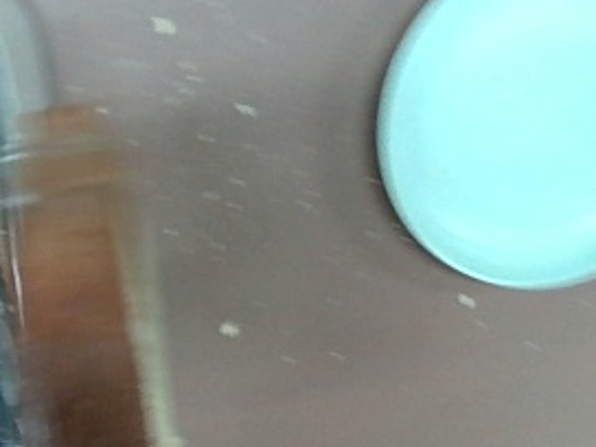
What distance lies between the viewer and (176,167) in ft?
1.603

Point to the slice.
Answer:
[99,439]

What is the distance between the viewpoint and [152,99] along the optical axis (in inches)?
18.72

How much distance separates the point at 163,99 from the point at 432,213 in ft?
0.562

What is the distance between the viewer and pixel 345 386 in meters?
0.549

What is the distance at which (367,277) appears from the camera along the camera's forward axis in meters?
0.532

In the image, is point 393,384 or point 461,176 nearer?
point 461,176

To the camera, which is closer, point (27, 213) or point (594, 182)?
point (27, 213)

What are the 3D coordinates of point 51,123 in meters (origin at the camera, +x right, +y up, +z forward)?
(-0.037, 0.015, 0.126)

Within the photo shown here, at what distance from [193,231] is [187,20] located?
0.120 meters

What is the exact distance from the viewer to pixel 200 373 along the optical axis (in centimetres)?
52.6

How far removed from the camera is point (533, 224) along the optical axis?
0.538 metres

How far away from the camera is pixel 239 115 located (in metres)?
0.489

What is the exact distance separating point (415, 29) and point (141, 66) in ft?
0.494

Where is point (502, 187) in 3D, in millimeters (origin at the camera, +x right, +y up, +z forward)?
(120, 21, 528)

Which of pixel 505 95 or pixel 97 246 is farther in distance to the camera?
pixel 505 95

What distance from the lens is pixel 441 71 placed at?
0.500m

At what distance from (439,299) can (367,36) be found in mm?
169
